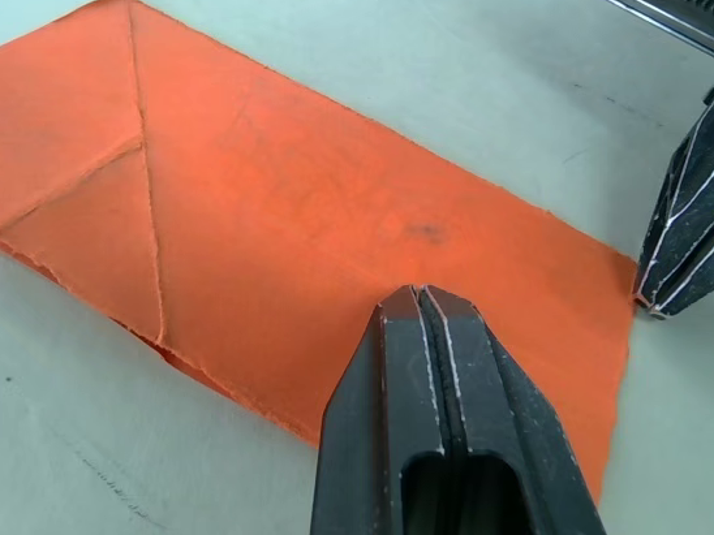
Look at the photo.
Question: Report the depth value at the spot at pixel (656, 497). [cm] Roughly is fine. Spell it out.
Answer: nine centimetres

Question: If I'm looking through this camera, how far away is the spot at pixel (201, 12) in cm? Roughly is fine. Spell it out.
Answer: fourteen centimetres

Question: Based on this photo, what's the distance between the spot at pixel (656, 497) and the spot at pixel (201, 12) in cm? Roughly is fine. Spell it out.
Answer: fifteen centimetres

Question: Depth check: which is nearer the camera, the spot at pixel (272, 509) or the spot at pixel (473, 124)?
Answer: the spot at pixel (272, 509)

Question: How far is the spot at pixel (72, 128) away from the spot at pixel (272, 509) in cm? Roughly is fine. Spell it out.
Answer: nine centimetres

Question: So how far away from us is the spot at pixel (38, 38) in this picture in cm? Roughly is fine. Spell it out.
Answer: thirteen centimetres

